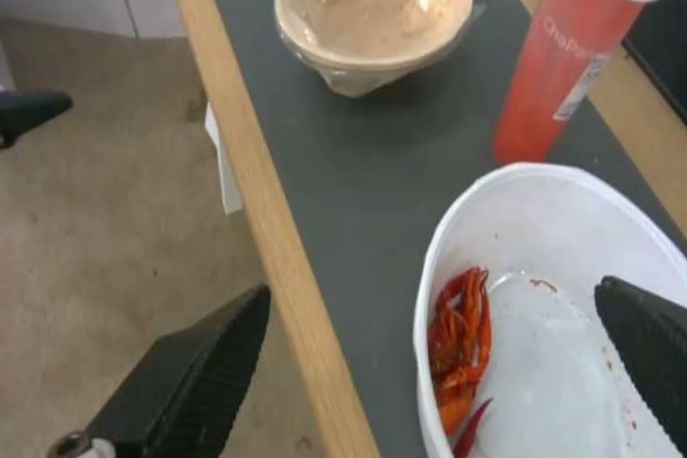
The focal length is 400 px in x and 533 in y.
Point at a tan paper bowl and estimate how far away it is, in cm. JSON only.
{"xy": [373, 15], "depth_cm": 45.0}
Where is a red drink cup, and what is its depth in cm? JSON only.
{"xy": [573, 60], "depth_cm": 33.0}
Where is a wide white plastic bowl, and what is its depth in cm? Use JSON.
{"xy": [564, 366], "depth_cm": 36.0}
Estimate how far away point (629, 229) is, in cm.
32.8
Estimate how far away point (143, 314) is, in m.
1.03
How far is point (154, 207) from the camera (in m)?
1.14
